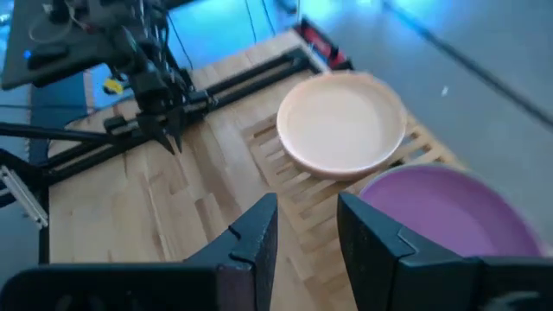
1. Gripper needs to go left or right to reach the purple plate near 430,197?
right
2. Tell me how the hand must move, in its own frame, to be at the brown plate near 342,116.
right: 8.5 cm; down: 3.9 cm; forward: 33.6 cm
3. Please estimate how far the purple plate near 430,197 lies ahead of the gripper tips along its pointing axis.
20.8 cm
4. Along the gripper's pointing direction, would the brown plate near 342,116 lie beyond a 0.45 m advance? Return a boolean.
false
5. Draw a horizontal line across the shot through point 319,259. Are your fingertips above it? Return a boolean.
true
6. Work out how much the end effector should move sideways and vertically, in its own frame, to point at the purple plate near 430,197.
right: 17.4 cm; down: 11.2 cm
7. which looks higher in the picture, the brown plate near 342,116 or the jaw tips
the brown plate near 342,116
